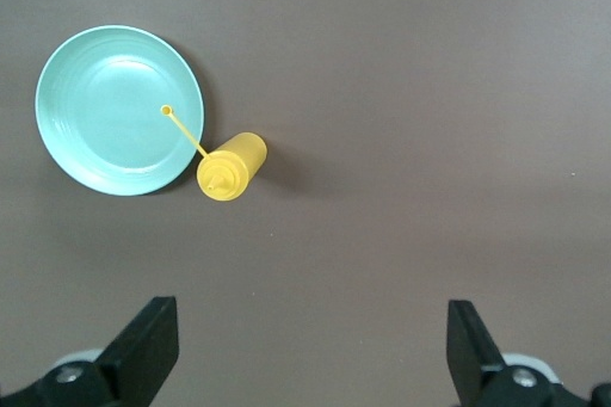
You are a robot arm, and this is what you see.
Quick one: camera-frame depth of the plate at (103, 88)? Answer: It's roughly 21.7 in from the lens.
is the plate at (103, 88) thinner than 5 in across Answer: nope
